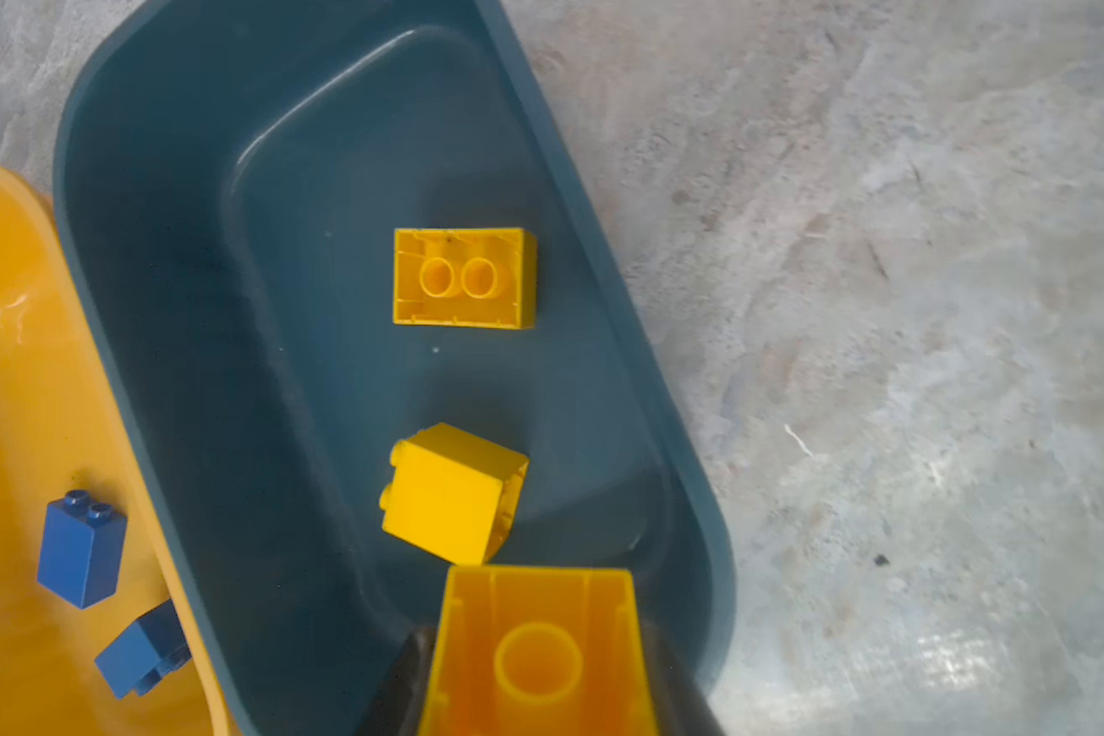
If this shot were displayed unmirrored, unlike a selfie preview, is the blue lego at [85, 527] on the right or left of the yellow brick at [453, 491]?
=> Left.
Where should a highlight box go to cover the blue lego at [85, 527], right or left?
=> Left.
